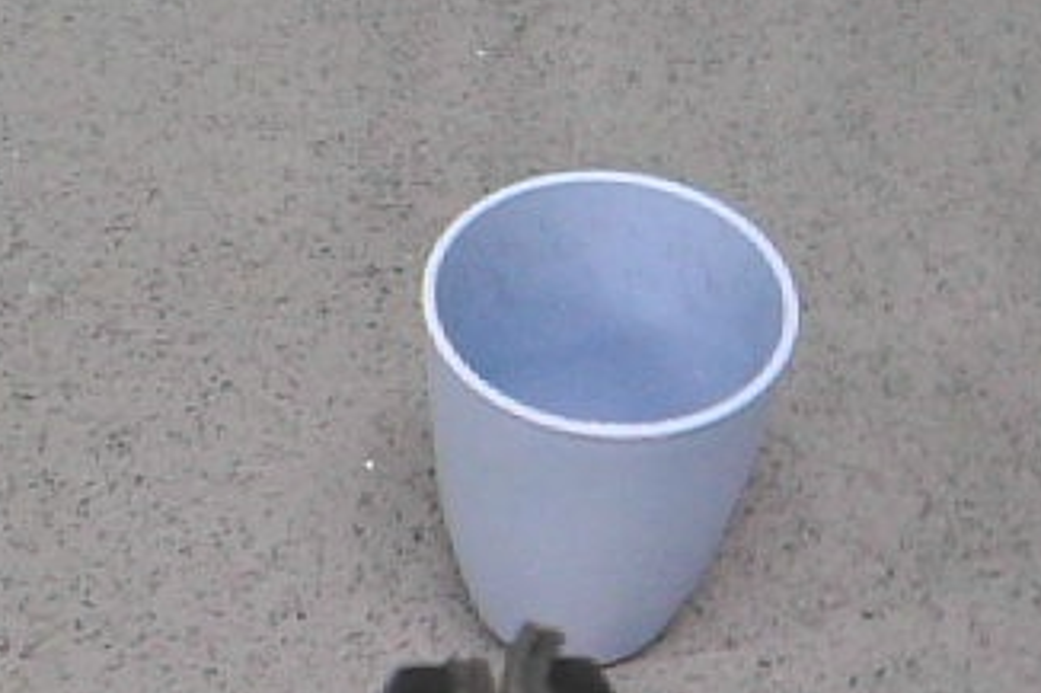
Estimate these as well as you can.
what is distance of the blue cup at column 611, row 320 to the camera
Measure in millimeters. 376 millimeters
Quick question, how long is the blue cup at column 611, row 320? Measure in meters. 0.116 meters
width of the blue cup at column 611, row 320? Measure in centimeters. 6.8 centimeters
